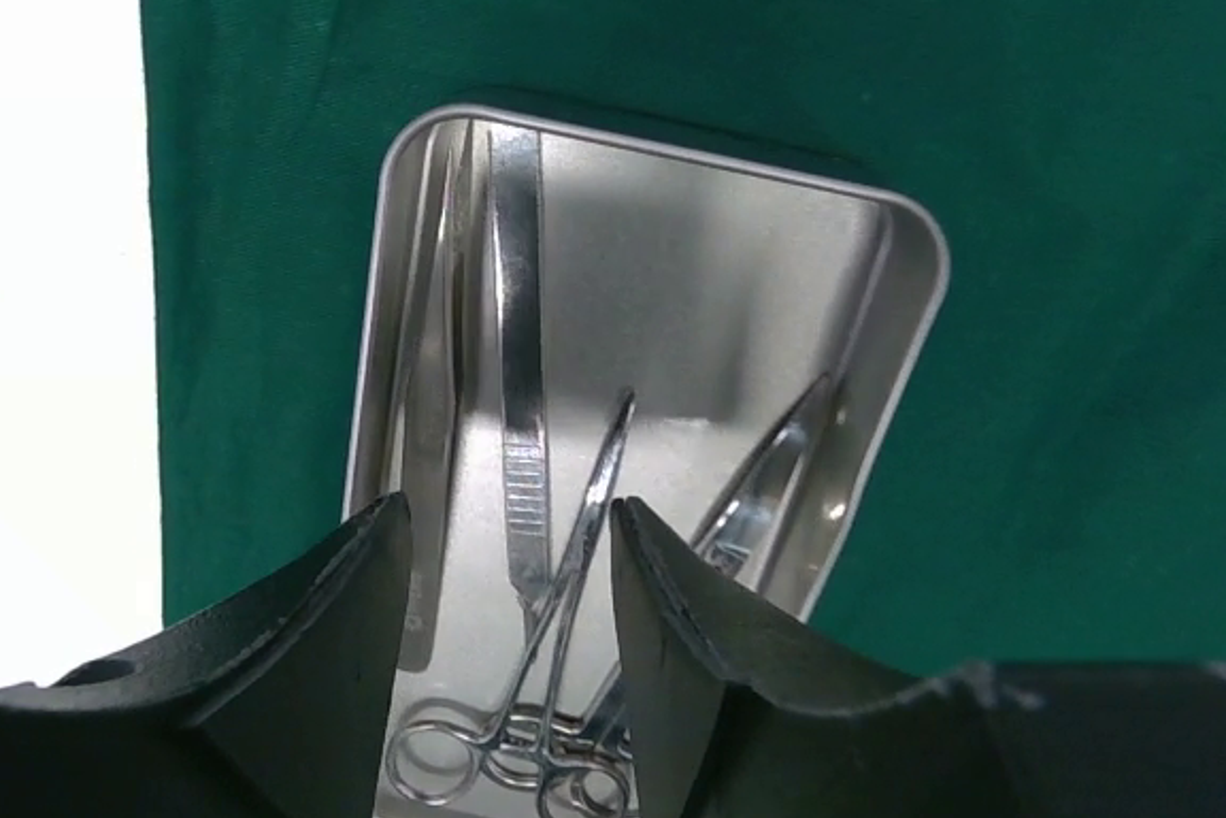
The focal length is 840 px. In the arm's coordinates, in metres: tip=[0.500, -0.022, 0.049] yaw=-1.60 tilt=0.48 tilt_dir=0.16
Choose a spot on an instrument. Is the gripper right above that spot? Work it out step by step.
Instrument: at (524, 733)
Where the gripper would land: (530, 448)
Offset right in the image ≈ -0.002 m
Offset up in the image ≈ -0.080 m
Image right, in the arm's axes = (cos(yaw), sin(yaw)) = (cos(-1.60), sin(-1.60)) = (-0.029, -1.000)
Image up, in the arm's axes = (-sin(yaw), cos(yaw)) = (1.000, -0.029)
Move = offset right × image right + offset up × image up = -0.002 × (-0.029, -1.000) + (-0.080) × (1.000, -0.029) = (-0.080, 0.004) m
Goal = tip + move = (0.500, -0.022) + (-0.080, 0.004) = (0.420, -0.018) m
Distance to move = √((-0.080)² + 0.004²) = 0.080 m
Lined up (within 0.02 m)? 0.080 ≥ 0.02, so no
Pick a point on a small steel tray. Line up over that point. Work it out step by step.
Small steel tray: at (707, 282)
Where the gripper would land: (530, 448)
Offset right in the image ≈ 0.033 m
Offset up in the image ≈ 0.037 m
Image right, in the arm's axes = (cos(yaw), sin(yaw)) = (cos(-1.60), sin(-1.60)) = (-0.029, -1.000)
Image up, in the arm's axes = (-sin(yaw), cos(yaw)) = (1.000, -0.029)
Move = offset right × image right + offset up × image up = 0.033 × (-0.029, -1.000) + 0.037 × (1.000, -0.029) = (0.036, -0.034) m
Goal = tip + move = (0.500, -0.022) + (0.036, -0.034) = (0.536, -0.056) m
Distance to move = √(0.036² + (-0.034)²) = 0.050 m
Lined up already (within 0.02 m)? 0.050 ≥ 0.02, so no
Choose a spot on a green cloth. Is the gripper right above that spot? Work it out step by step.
Green cloth: at (1009, 54)
Where the gripper would land: (530, 448)
Offset right in the image ≈ 0.076 m
Offset up in the image ≈ 0.076 m
Image right, in the arm's axes = (cos(yaw), sin(yaw)) = (cos(-1.60), sin(-1.60)) = (-0.029, -1.000)
Image up, in the arm's axes = (-sin(yaw), cos(yaw)) = (1.000, -0.029)
Move = offset right × image right + offset up × image up = 0.076 × (-0.029, -1.000) + 0.076 × (1.000, -0.029) = (0.074, -0.078) m
Goal = tip + move = (0.500, -0.022) + (0.074, -0.078) = (0.574, -0.100) m
Distance to move = √(0.074² + (-0.078)²) = 0.108 m
Lined up (within 0.02 m)? 0.108 ≥ 0.02, so no
